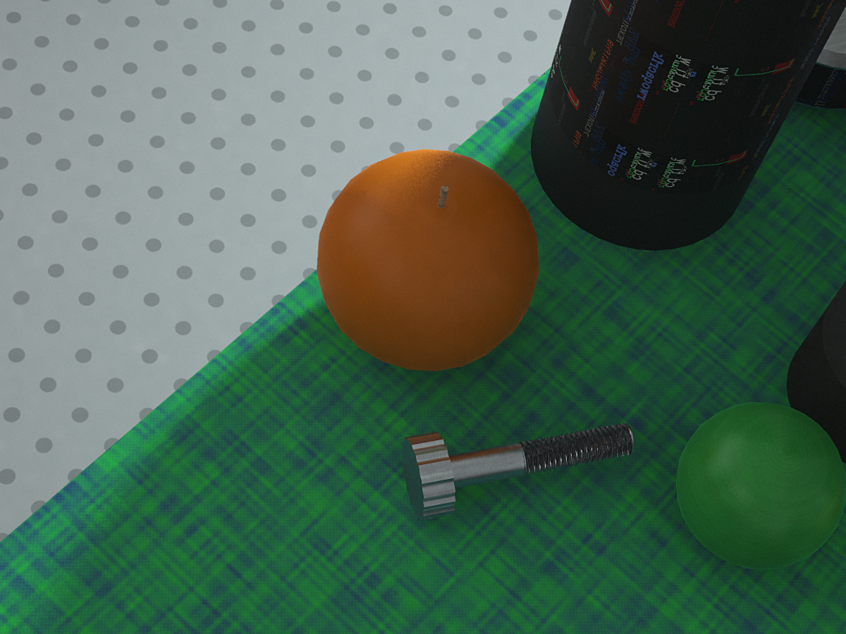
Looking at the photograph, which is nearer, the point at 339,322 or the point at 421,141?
the point at 339,322

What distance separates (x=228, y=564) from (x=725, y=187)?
226mm

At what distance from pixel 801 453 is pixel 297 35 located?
1389 mm

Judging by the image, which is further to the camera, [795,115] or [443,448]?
[795,115]

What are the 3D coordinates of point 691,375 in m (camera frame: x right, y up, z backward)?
(0.100, -0.022, -0.593)

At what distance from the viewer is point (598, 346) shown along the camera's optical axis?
594mm

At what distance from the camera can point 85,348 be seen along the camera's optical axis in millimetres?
1611

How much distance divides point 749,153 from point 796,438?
0.363ft

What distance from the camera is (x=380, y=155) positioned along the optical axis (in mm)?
1766

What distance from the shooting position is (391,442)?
1.855 ft

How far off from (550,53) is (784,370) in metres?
1.307

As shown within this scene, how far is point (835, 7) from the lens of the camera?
1.666 ft

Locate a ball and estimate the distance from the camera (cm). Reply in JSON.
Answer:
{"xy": [761, 485], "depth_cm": 51.5}

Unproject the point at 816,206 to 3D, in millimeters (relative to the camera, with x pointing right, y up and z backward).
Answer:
(157, 44, -637)

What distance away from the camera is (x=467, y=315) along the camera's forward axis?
1.741 ft

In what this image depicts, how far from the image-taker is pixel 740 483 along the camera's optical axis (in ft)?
1.697

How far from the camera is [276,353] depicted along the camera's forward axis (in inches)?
22.72

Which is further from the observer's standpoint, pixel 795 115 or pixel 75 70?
pixel 75 70
